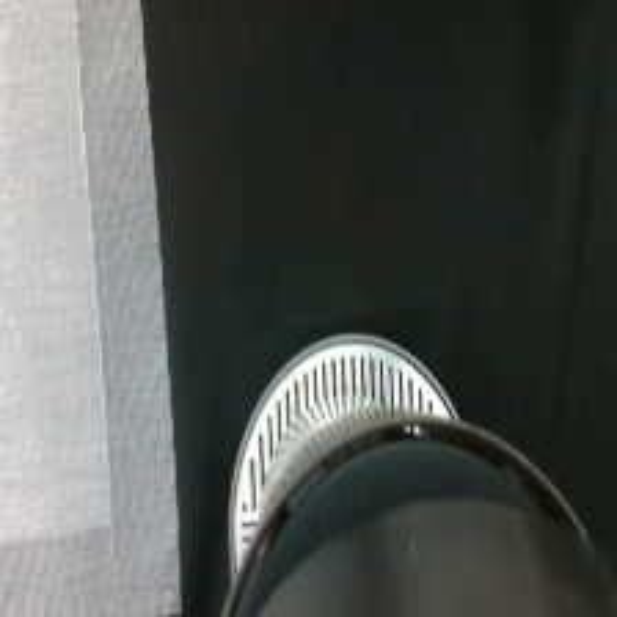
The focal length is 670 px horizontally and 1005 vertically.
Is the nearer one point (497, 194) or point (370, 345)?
point (370, 345)

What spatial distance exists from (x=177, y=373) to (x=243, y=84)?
13.0 centimetres

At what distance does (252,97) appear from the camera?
0.433 metres

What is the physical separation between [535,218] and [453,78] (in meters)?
0.080

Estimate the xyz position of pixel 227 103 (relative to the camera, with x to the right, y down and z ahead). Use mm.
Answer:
(-58, -88, 433)

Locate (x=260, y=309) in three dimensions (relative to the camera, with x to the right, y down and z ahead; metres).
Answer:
(-0.037, 0.000, 0.430)

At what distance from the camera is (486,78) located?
1.426ft

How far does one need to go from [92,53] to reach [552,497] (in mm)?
345

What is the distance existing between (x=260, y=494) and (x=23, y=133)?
213 millimetres

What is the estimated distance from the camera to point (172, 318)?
43.0 cm

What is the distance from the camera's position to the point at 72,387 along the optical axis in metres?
0.430

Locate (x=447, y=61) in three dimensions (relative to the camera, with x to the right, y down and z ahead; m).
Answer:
(0.083, -0.106, 0.435)

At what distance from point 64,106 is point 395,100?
21.0 centimetres

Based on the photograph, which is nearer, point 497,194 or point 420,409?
point 420,409

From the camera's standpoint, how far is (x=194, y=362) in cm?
42.9

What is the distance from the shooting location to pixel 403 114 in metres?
0.434

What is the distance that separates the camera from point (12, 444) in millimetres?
429

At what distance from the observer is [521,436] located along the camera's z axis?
0.429 m

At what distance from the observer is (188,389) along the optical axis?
429 millimetres

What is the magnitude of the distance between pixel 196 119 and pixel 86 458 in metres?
0.159
